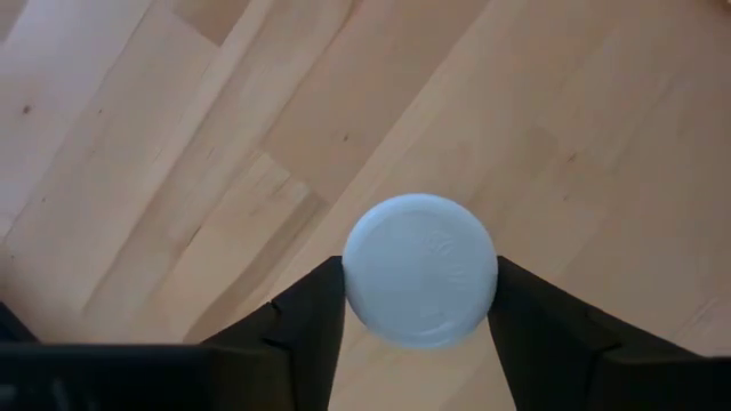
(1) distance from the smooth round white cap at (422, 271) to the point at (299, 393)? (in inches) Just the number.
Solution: 1.6
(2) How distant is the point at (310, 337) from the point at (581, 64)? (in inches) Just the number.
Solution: 5.9
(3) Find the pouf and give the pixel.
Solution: not in the image
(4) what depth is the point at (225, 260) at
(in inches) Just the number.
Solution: 7.1
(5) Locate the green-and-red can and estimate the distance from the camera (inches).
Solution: not in view
